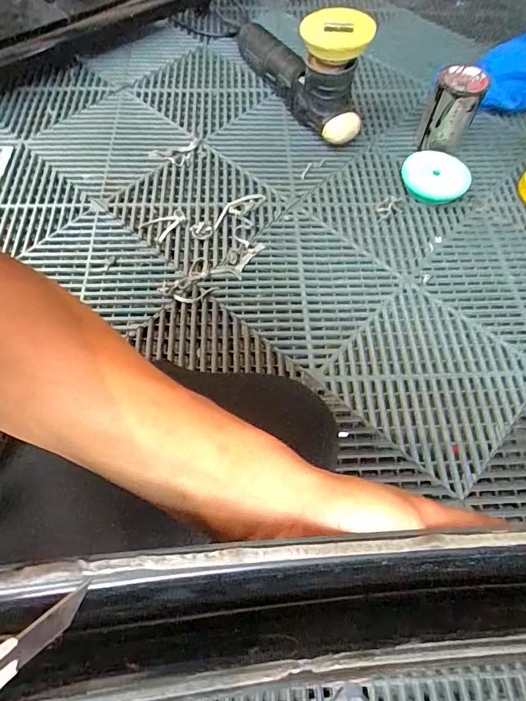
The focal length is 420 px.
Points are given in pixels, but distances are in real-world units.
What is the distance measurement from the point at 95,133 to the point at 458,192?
587mm

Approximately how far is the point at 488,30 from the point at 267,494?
3.855 ft

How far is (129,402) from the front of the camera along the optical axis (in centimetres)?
21.5

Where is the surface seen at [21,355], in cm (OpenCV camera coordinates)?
(-12.4, 0.2, 21.7)

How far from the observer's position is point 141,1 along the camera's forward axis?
0.844 m

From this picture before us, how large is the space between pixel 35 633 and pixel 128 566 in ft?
0.112

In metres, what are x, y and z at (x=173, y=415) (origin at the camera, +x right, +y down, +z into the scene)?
(-0.046, 0.033, 0.214)

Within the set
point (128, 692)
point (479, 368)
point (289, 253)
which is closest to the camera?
point (128, 692)

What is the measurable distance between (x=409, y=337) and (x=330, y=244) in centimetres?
17.3

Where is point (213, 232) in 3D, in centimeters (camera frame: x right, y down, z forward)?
(-6.9, -16.5, 59.0)

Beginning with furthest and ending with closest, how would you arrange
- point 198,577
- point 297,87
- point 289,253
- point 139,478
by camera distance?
point 297,87, point 289,253, point 139,478, point 198,577

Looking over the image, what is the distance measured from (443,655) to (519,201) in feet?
2.227

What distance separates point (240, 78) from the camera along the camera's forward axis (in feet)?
2.608

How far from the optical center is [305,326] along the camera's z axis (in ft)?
1.728

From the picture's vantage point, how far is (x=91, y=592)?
0.526ft

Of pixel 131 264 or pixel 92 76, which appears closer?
pixel 131 264

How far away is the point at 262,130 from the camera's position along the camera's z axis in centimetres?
69.8

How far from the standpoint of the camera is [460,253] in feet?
1.939

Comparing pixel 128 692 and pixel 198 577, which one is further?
pixel 198 577

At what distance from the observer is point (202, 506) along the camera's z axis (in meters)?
0.207

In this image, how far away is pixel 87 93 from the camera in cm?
74.2

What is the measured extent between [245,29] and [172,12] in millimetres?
150

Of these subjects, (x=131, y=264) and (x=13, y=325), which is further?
(x=131, y=264)
